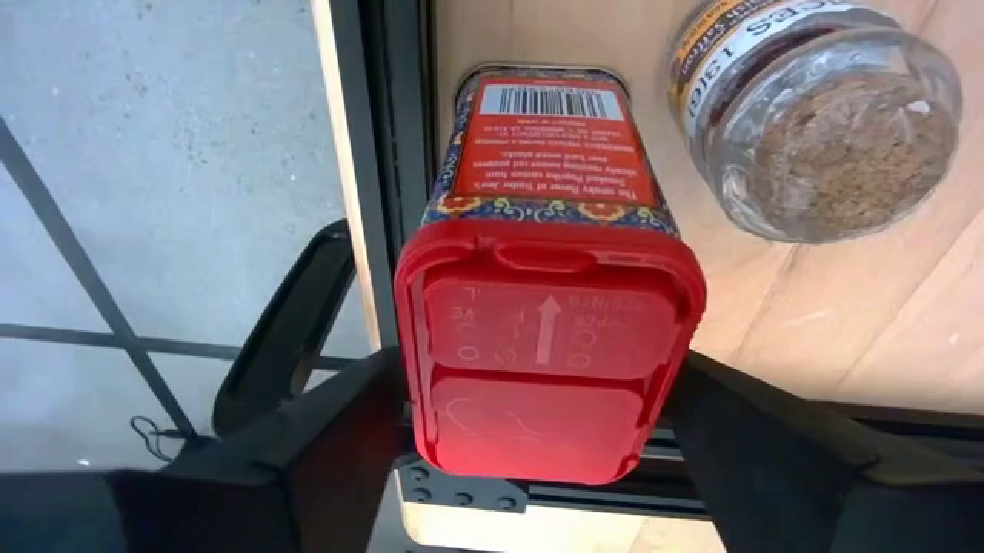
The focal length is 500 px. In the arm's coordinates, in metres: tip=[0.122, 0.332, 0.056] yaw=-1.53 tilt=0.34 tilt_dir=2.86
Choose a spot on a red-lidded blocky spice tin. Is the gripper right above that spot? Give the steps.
Red-lidded blocky spice tin: at (549, 292)
Where the gripper would land: (542, 367)
Gap right in the image ≈ 0.000 m
Gap up in the image ≈ 0.039 m
Image right, in the arm's axes = (cos(yaw), sin(yaw)) = (cos(-1.53), sin(-1.53)) = (0.041, -0.999)
Image up, in the arm's axes = (-sin(yaw), cos(yaw)) = (0.999, 0.041)
Move = gap right × image right + gap up × image up = 0.000 × (0.041, -0.999) + 0.039 × (0.999, 0.041) = (0.039, 0.002) m
Target = tip + move = (0.122, 0.332) + (0.039, 0.002) = (0.161, 0.334) m
Distance to move = √(0.039² + 0.002²) = 0.039 m
Lined up (within 0.02 m)? 0.039 ≥ 0.02, so no
